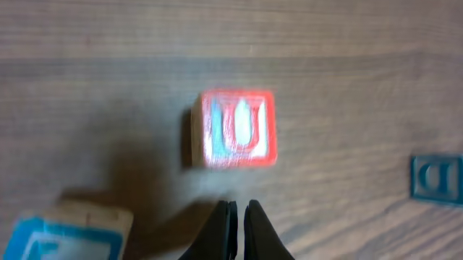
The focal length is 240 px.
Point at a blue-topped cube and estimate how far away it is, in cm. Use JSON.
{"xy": [436, 172], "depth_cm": 13.7}
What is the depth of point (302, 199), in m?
0.125
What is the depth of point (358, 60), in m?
0.148
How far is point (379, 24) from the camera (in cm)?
15.7
